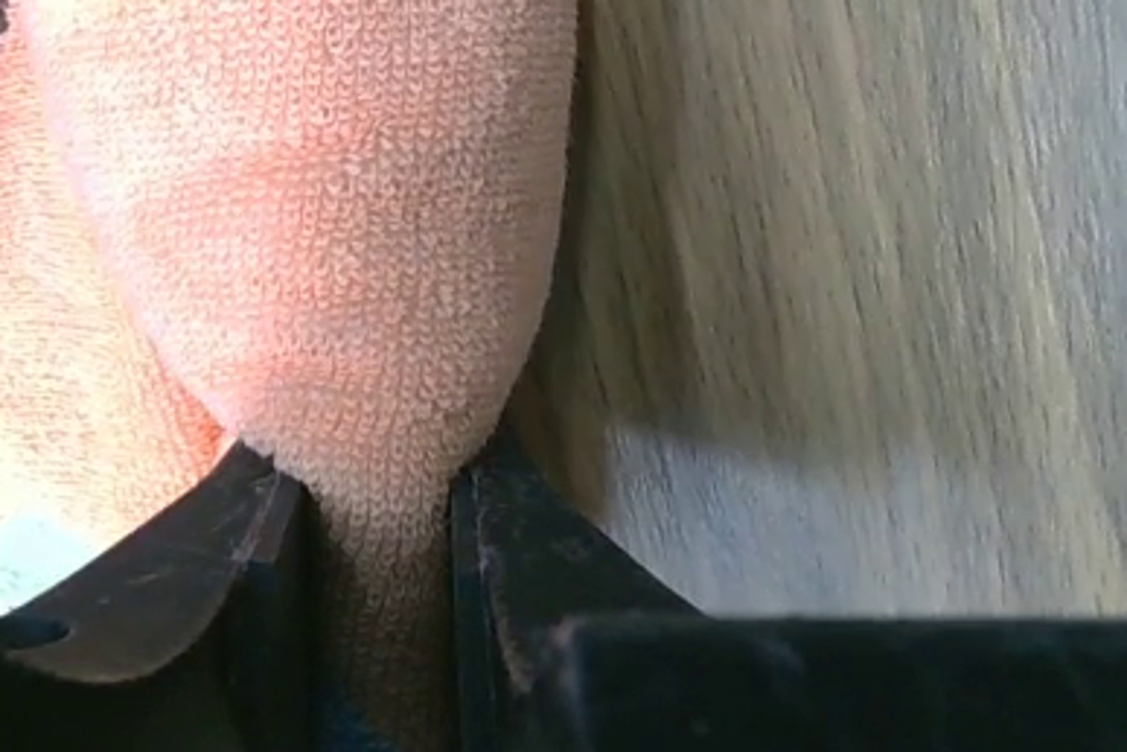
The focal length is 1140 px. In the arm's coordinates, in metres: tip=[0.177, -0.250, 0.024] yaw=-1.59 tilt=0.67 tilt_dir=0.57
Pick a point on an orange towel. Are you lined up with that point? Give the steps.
Orange towel: pixel (208, 65)
Where the gripper would land, going straight down: (436, 369)
Gap right in the picture ≈ -0.003 m
Gap up in the picture ≈ 0.049 m
Picture right, in the arm's axes = (cos(yaw), sin(yaw)) = (cos(-1.59), sin(-1.59)) = (-0.019, -1.000)
Picture up, in the arm's axes = (-sin(yaw), cos(yaw)) = (1.000, -0.019)
Move = gap right × picture right + gap up × picture up = -0.003 × (-0.019, -1.000) + 0.049 × (1.000, -0.019) = (0.049, 0.002) m
New position = tip + move = (0.177, -0.250) + (0.049, 0.002) = (0.226, -0.248) m
Distance to move = √(0.049² + 0.002²) = 0.049 m
Lined up (within 0.02 m)? 0.049 ≥ 0.02, so no
